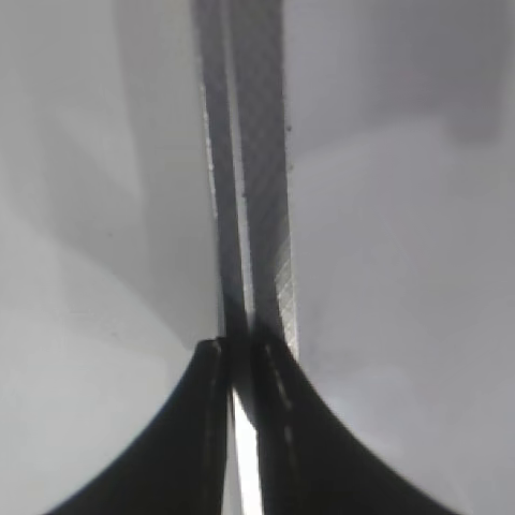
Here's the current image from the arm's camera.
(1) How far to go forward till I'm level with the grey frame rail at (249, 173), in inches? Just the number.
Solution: 0.6
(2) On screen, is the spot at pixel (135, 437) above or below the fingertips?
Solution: below
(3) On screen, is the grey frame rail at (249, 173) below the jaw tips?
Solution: no
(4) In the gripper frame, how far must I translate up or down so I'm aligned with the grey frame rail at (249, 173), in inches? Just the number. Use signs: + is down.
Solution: -1.7
